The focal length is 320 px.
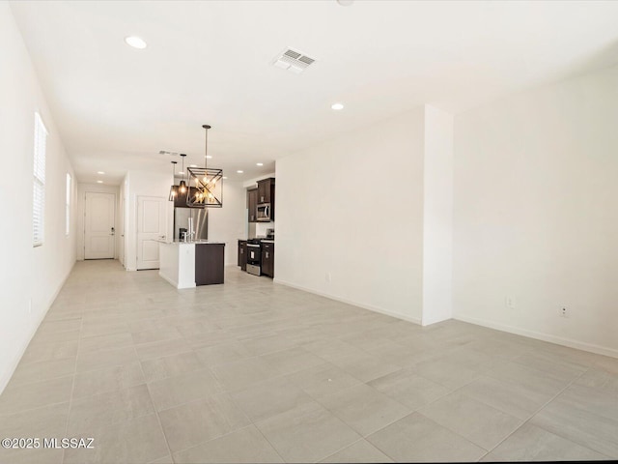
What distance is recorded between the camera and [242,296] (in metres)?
5.55

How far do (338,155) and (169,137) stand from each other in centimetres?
297

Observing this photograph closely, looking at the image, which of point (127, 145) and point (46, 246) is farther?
point (127, 145)

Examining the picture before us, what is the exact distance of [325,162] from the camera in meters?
5.66

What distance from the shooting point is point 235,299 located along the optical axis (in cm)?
531

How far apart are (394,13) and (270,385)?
292 centimetres

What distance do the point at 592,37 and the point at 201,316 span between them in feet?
16.2

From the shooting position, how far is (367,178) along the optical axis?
4.80 meters

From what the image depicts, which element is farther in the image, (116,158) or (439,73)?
(116,158)

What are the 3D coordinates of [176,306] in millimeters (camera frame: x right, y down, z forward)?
(-1997, 1125, 4754)

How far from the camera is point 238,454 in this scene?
5.43 ft

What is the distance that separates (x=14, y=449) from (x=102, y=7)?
2.85 m

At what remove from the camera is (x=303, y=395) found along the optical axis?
7.37ft

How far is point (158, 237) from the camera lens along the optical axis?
9312 millimetres

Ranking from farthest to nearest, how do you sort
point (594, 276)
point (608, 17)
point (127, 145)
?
point (127, 145), point (594, 276), point (608, 17)

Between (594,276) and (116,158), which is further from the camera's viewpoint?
(116,158)

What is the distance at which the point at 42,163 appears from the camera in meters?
3.93

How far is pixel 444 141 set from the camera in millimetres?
4234

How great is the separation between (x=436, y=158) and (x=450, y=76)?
1.10 metres

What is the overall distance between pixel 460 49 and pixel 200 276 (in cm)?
572

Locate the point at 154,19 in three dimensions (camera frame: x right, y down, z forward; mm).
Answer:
(-1186, -1623, 2420)

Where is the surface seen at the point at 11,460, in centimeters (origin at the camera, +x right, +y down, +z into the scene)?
(-149, 114, 158)

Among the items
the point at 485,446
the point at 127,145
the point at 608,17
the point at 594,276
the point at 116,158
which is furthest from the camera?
the point at 116,158
